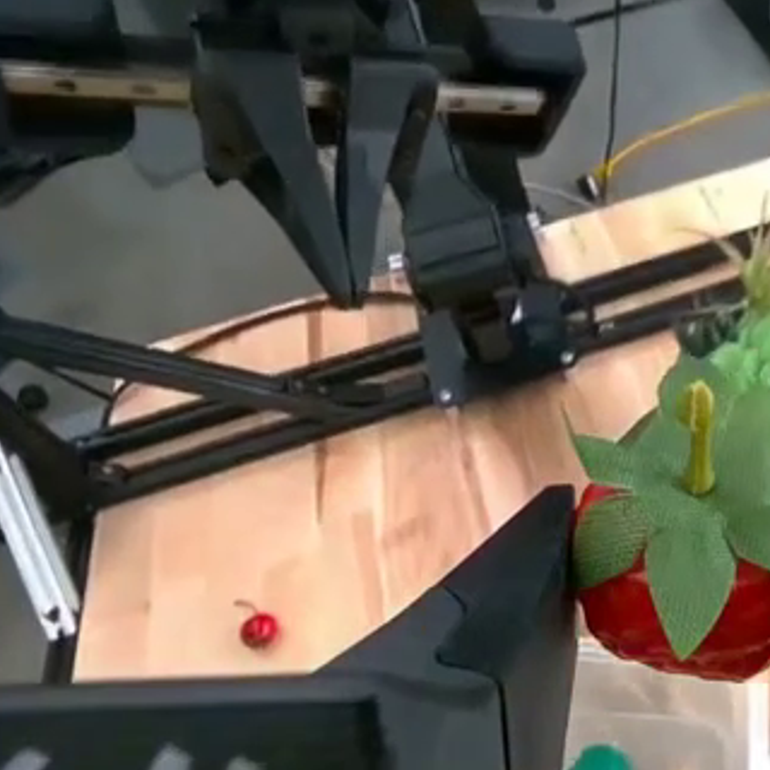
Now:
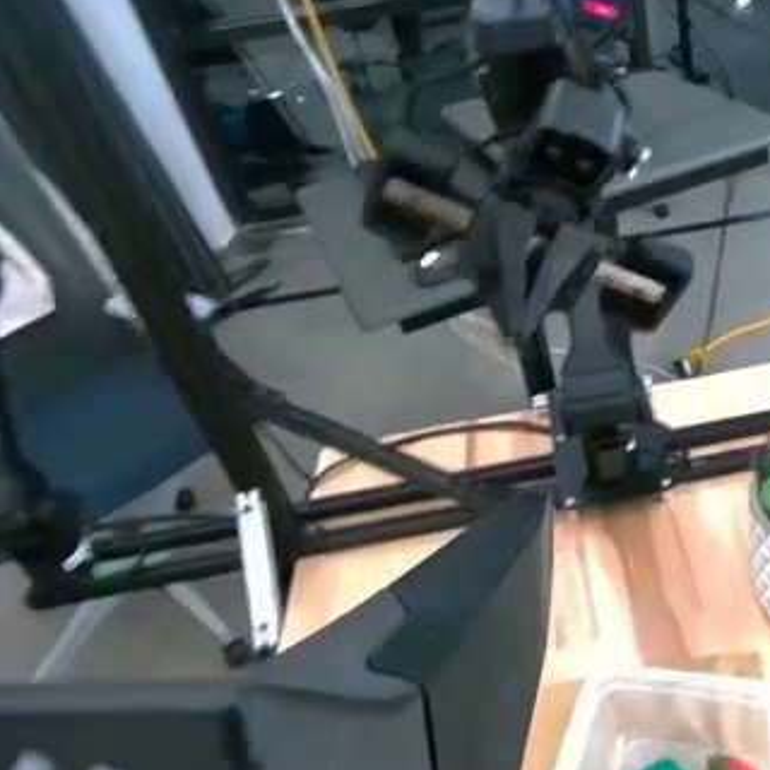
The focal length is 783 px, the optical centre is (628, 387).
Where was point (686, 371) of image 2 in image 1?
[593, 192]
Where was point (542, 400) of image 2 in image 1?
[397, 262]
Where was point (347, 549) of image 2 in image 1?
[160, 492]
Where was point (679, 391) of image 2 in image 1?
[576, 230]
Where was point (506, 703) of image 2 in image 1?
on the gripper
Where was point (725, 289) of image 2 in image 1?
[625, 91]
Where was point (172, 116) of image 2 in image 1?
out of view
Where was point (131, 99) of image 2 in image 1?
out of view
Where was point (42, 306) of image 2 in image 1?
out of view
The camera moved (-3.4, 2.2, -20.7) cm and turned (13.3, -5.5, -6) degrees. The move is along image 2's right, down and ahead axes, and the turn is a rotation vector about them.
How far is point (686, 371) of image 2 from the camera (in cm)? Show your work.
In image 1: (593, 192)
Lens distortion: small
With the camera's turn undone = (593, 192) rotated by (-13.3, 5.5, 6) degrees = (679, 379)
Parallax in y = 379 - 371 = 8 px, too small to triangulate
Depth ≈ 257.1 cm
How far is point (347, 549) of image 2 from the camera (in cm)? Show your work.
In image 1: (160, 492)
Lens distortion: small
With the camera's turn undone = (160, 492) rotated by (-13.3, 5.5, 6) degrees = (218, 628)
Parallax in x = 218 - 347 = -129 px
Pixels from centre = 218 - 628 = -410 px
Depth = (focal length × move right - pixels from centre × move ahead) / parallax = (783 × (-3.4) - (-410) × (-20.7)) / (-129) = (-2662.2 - 8487) / (-129) = -11149.2 / (-129) = 86.4 cm
